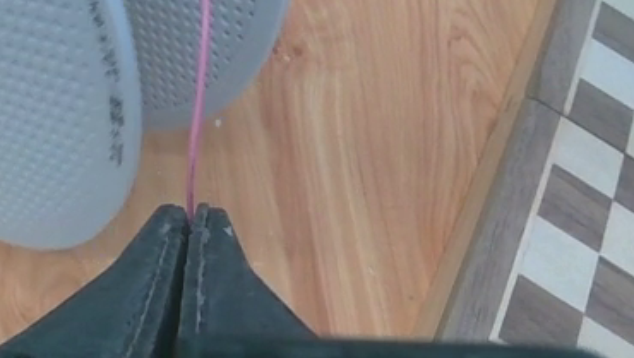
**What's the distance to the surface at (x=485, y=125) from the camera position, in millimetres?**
about 371mm

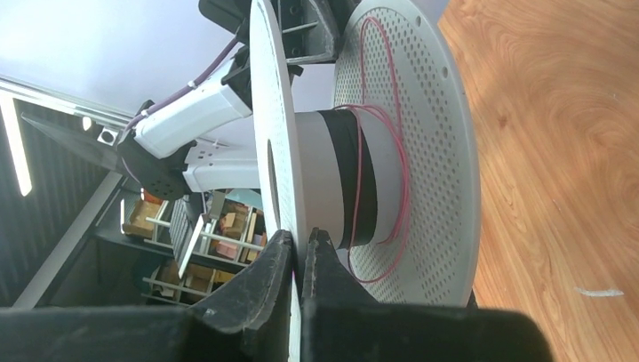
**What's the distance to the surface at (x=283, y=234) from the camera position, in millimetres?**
about 134mm

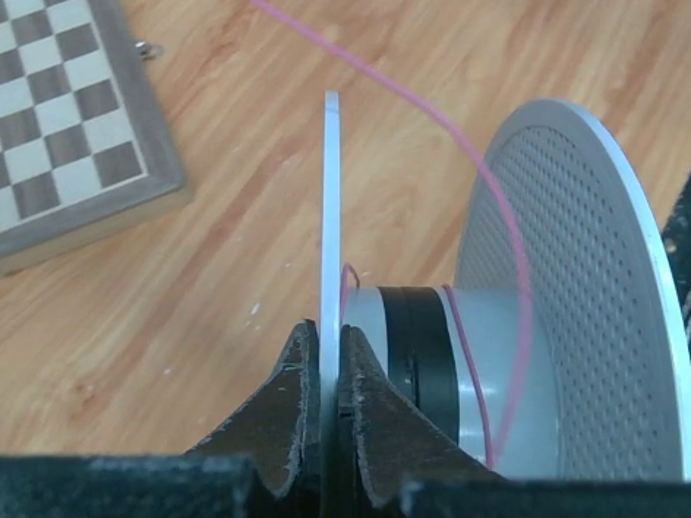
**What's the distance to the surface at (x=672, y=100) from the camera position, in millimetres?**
about 485mm

